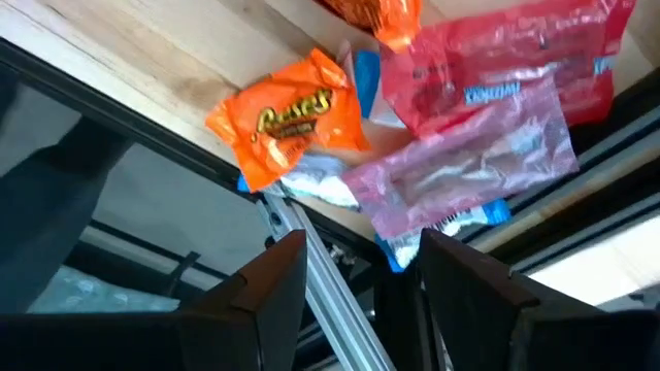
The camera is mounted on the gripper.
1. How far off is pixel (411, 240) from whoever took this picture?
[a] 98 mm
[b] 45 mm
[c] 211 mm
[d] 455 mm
c
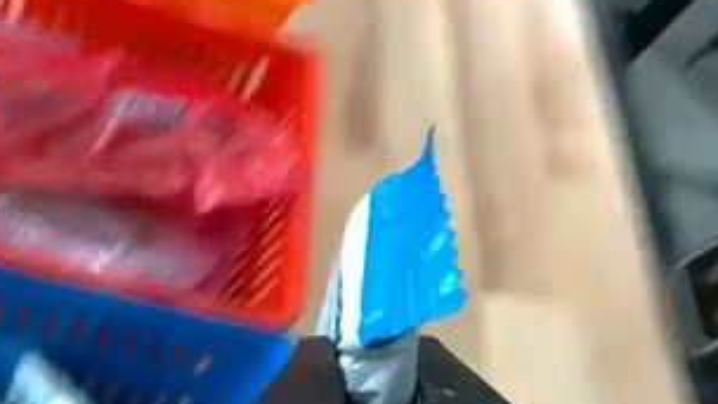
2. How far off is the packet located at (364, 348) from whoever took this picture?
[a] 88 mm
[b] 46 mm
a
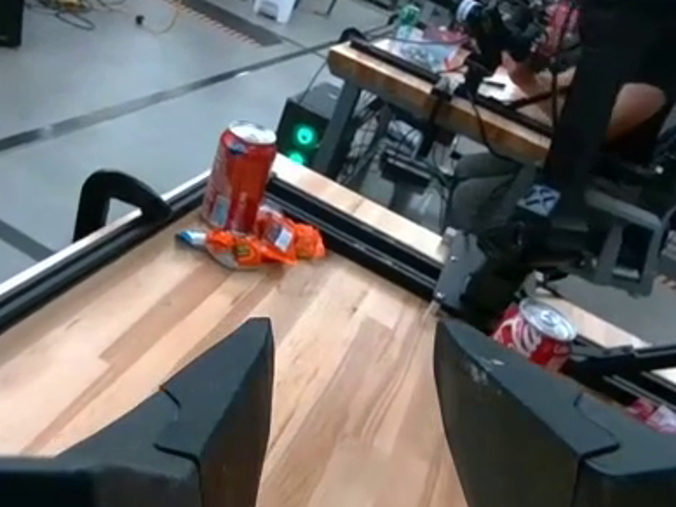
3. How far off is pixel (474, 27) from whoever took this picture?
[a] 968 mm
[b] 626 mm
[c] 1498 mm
c
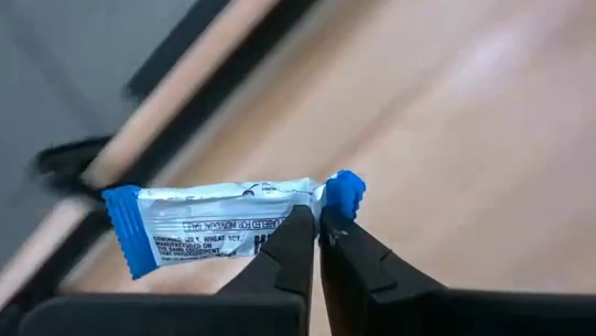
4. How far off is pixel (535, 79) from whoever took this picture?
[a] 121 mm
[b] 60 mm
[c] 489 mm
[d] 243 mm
d
